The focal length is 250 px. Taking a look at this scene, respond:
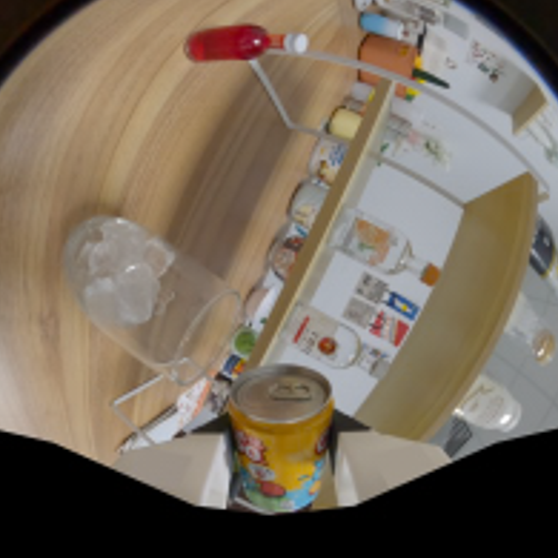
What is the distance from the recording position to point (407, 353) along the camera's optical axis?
305mm

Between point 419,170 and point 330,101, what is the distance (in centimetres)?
150.4

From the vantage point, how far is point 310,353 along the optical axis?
0.198m

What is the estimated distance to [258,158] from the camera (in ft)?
1.143

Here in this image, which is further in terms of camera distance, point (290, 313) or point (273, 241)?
point (273, 241)

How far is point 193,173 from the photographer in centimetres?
24.0

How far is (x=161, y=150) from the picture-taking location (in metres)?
0.183

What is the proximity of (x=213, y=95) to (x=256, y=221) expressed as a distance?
277mm

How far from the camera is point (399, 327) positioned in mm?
1849

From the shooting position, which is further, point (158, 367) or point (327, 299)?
point (327, 299)

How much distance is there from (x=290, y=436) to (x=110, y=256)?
5.04 inches

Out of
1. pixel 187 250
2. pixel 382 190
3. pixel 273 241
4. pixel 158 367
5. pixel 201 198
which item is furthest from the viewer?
pixel 382 190

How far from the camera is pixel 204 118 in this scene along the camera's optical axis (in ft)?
0.675

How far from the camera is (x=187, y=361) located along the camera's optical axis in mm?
141

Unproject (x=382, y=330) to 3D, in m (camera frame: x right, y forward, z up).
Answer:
(0.841, 1.888, -0.413)

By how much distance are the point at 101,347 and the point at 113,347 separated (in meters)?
0.020

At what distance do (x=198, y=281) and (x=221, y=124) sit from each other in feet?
0.686

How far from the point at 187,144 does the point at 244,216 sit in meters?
0.201

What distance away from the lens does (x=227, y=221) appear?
0.361 m

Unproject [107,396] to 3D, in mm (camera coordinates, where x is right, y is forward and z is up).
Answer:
(-229, 246, -154)

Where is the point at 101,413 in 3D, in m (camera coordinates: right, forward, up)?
(-0.246, 0.241, -0.184)

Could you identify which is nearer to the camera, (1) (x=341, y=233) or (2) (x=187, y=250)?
(1) (x=341, y=233)

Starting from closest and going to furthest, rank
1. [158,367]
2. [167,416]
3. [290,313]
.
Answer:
[158,367] → [290,313] → [167,416]
